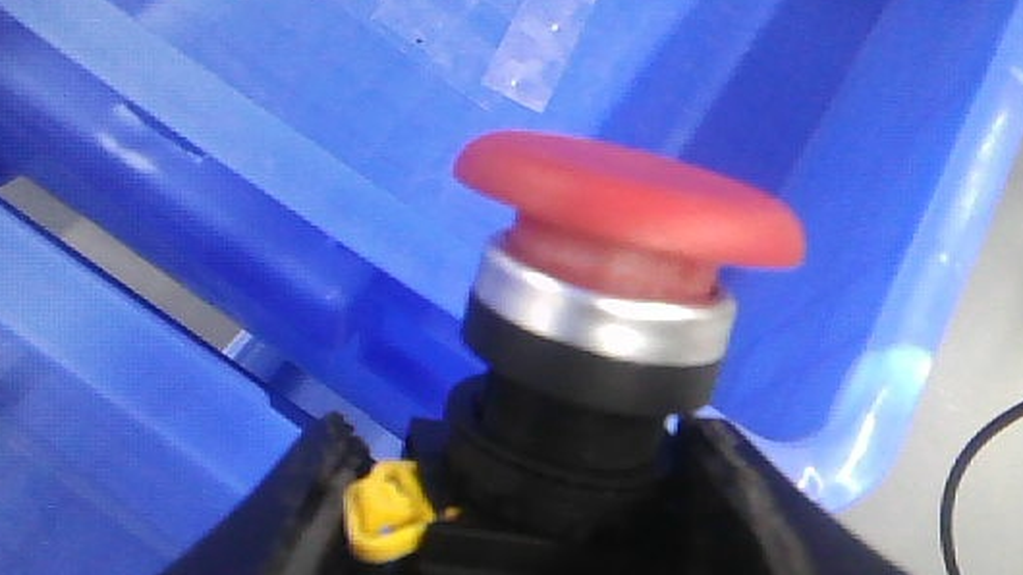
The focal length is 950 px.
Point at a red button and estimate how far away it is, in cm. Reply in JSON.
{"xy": [616, 220], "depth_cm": 10.0}
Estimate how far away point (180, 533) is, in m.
0.28
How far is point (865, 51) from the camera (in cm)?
45.2
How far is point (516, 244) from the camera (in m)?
0.11
